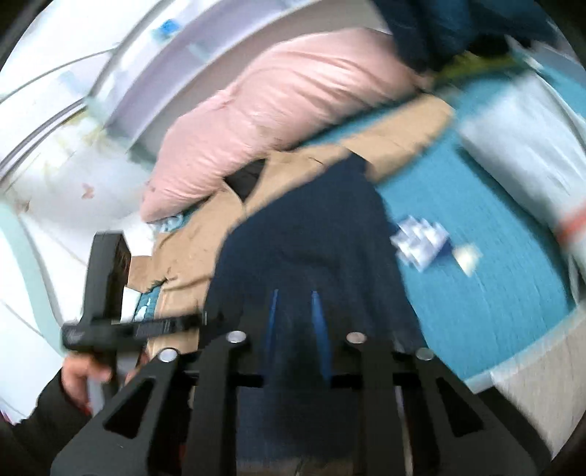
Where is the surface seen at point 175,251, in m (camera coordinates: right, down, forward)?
(-0.312, 0.033, 0.553)

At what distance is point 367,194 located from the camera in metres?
0.27

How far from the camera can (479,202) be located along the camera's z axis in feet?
0.72

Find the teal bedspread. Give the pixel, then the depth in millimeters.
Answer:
(476, 264), 191 millimeters

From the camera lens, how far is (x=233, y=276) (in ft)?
0.88

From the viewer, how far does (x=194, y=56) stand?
0.74 m

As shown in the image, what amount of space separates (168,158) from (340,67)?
58.2 centimetres

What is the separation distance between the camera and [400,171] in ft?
1.08

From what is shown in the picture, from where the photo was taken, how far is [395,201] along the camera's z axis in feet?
1.01

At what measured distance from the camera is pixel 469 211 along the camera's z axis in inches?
8.85

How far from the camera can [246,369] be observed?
0.07 m

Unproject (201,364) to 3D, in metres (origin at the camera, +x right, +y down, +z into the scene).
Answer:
(-0.029, 0.041, 0.062)

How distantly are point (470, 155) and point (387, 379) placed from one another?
364mm

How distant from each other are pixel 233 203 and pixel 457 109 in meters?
0.57

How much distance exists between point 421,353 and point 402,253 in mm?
216

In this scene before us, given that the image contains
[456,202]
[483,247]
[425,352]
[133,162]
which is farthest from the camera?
[133,162]

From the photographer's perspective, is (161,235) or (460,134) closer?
(460,134)

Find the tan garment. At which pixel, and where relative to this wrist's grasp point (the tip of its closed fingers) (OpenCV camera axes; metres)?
[205,234], offset (-0.218, -0.049, 0.413)

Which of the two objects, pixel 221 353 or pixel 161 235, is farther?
pixel 161 235
